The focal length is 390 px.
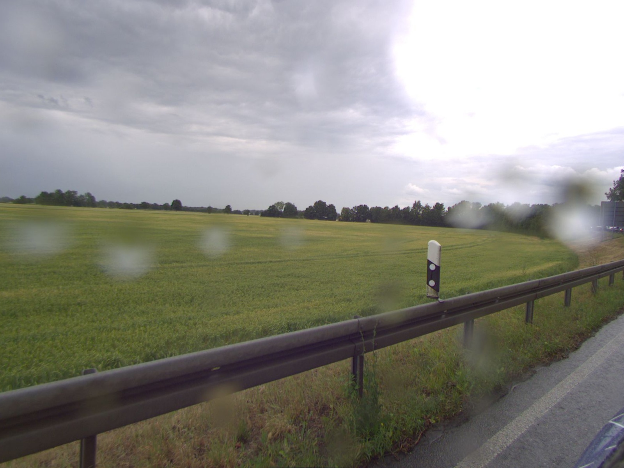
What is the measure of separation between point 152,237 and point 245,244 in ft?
31.6

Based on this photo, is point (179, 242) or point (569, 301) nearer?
point (569, 301)

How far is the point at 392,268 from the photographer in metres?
23.1

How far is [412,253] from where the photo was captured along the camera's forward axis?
34985 mm

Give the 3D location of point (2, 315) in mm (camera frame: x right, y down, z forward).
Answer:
(-7553, 1909, 9444)

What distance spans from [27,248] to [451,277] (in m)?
25.3

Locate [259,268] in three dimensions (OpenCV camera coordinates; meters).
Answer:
(-2.76, 1.77, 20.60)

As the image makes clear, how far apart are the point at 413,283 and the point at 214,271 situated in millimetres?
9395

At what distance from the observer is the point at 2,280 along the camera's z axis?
546 inches

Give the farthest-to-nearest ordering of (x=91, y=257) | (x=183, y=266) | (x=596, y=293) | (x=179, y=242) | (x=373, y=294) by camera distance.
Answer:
(x=179, y=242), (x=91, y=257), (x=183, y=266), (x=373, y=294), (x=596, y=293)

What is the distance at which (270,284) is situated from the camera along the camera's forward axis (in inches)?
603

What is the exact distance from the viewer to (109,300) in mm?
11518

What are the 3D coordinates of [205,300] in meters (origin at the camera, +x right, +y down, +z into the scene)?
(-3.37, 2.01, 12.25)

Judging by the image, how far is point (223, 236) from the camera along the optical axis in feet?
155

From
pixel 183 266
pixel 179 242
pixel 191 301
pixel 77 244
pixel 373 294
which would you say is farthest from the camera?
pixel 179 242

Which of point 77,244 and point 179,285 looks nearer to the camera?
point 179,285

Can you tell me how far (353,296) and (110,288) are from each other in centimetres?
827

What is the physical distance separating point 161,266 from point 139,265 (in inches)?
39.9

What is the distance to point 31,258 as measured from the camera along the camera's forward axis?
20003 millimetres

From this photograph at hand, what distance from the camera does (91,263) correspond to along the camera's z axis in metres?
19.1

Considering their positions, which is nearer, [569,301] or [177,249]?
[569,301]

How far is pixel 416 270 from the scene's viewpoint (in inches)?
907

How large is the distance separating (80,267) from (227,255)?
976 cm
